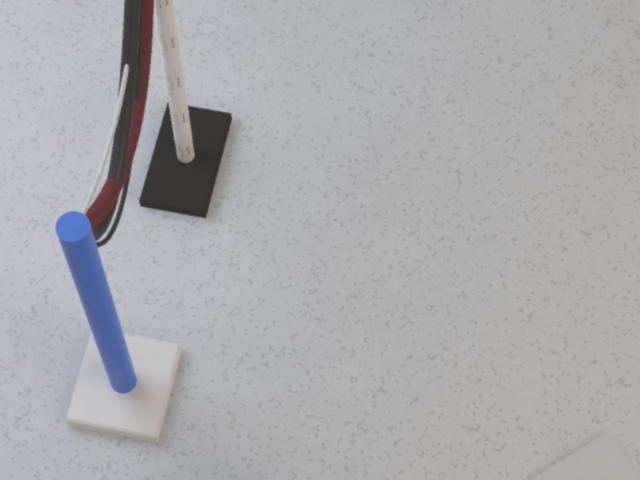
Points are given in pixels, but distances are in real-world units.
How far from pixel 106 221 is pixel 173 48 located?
181mm

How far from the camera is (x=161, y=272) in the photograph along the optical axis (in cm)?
118.9

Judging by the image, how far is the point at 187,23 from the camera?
4.282 ft

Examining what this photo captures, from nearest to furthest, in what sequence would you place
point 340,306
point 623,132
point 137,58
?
point 137,58 → point 340,306 → point 623,132

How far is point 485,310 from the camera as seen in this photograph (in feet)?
3.864

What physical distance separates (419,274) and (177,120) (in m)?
0.249

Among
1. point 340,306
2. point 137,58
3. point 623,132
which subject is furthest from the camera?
point 623,132

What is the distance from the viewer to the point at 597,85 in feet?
4.203

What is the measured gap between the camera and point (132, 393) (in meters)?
1.124

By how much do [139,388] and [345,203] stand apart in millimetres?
251

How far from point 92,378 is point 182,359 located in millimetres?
77

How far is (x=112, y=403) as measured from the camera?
3.674 ft

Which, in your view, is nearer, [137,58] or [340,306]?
[137,58]

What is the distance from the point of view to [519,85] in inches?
50.38

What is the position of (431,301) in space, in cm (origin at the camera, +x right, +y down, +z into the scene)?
(9.7, 5.3, 118.1)

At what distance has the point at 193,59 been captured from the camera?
1287 mm

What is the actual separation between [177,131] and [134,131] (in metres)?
0.188

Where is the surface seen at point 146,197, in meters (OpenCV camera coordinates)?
(-0.153, -0.038, 1.205)

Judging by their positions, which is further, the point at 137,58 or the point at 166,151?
the point at 166,151

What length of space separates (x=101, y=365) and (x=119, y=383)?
0.129 feet

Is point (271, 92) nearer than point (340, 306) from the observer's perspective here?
No

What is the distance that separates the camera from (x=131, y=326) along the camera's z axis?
116.6 cm

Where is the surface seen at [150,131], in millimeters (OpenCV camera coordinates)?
(-156, -100, 1252)
